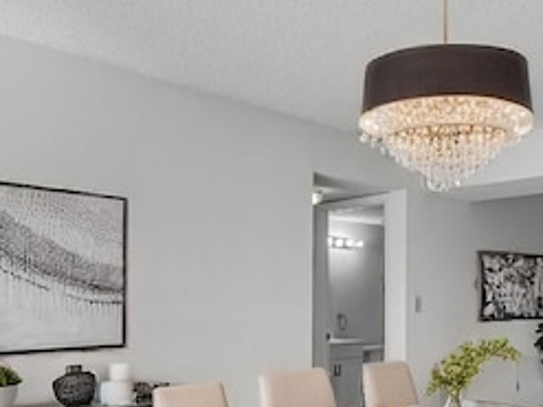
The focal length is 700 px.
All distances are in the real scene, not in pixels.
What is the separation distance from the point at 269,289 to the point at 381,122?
7.49 feet

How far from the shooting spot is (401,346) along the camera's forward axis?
5.27m

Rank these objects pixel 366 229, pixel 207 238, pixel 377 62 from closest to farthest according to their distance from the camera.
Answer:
pixel 377 62 → pixel 207 238 → pixel 366 229

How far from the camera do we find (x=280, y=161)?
458cm

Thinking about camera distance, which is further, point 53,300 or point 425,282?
point 425,282

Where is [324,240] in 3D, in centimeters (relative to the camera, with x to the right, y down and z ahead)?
(48, 34, 611)

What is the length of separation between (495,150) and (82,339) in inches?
87.6

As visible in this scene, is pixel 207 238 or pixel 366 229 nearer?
pixel 207 238

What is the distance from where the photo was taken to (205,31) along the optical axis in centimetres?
331

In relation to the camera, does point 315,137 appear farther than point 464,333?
No

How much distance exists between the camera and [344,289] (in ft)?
26.3

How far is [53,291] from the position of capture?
3518mm

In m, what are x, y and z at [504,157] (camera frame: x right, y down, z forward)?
(1.69, -0.33, 4.95)

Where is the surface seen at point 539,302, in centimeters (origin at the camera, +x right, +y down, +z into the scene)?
(280, 103, 693)

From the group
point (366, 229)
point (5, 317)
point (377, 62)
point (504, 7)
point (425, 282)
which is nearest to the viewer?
point (377, 62)

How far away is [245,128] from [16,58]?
1.34m

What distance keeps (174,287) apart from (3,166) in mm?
1056

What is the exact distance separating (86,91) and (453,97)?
222 centimetres

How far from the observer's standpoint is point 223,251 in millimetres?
4233

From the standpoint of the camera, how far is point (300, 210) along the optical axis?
4633mm

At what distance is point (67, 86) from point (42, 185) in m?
0.51

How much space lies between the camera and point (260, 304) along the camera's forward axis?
4370mm

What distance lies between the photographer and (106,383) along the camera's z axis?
132 inches
